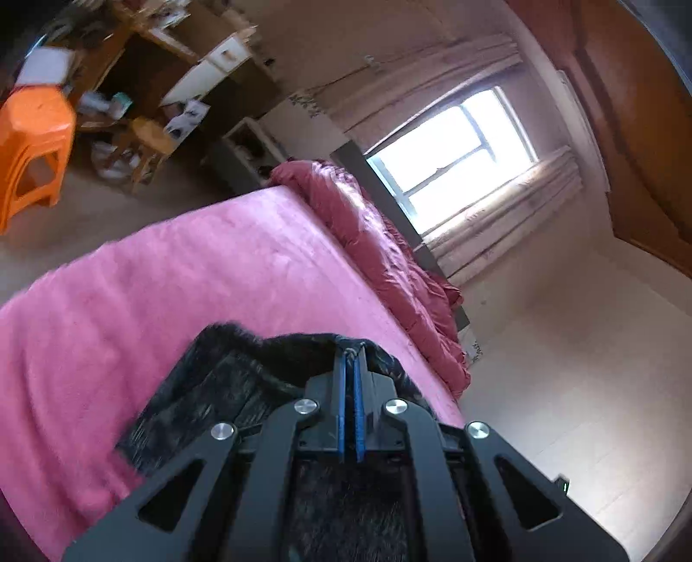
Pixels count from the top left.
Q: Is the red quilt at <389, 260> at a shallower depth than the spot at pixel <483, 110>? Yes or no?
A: Yes
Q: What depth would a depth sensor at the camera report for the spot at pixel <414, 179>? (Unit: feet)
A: 6.3
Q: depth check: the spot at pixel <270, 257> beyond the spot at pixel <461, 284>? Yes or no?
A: No
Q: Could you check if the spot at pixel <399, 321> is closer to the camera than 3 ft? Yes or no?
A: No
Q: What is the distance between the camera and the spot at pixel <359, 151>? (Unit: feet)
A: 5.4
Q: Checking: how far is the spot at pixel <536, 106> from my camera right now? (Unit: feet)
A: 5.0
